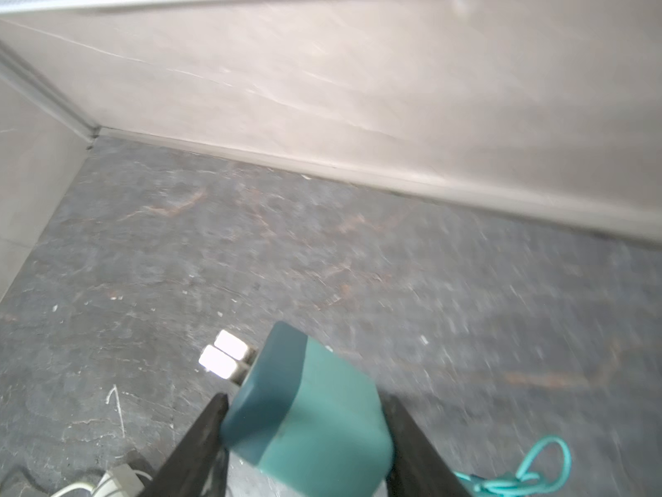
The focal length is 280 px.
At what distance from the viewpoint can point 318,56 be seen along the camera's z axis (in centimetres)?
27.6

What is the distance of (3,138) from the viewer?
0.492m

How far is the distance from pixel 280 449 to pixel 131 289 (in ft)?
1.552

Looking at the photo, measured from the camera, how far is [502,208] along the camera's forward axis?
0.363 meters

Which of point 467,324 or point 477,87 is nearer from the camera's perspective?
point 477,87

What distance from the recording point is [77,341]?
417 mm

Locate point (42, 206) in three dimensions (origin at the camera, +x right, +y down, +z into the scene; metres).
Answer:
(-0.654, -0.091, 0.574)

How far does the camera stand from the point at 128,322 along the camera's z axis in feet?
1.342

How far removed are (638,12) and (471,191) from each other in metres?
0.200

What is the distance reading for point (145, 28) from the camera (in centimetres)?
31.2

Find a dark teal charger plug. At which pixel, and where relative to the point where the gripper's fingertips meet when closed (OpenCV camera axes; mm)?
(315,434), offset (5, -4, -19)

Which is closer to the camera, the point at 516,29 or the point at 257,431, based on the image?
the point at 257,431

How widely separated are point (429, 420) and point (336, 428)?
0.278m

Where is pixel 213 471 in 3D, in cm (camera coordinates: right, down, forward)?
(-3.4, 6.0, 7.7)

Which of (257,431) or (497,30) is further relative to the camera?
(497,30)

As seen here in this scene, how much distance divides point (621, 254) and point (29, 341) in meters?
0.848

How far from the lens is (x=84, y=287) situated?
0.448 m

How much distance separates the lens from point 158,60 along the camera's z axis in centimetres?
35.3
